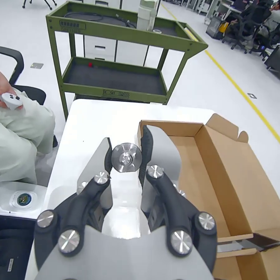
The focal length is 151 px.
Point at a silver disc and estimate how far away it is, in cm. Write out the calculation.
Pixel: (126, 160)
Opposite edges: (111, 158), (141, 156)
Span in the image = √((141 - 111)² + (158 - 156)²) = 30 px
Physical span ≈ 2.2 cm
Distance = focal length × physical span / span in the image = 151 × 2.2 / 30 = 11.1 cm
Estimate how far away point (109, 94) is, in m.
0.885
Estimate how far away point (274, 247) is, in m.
0.270
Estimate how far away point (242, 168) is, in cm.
45.2
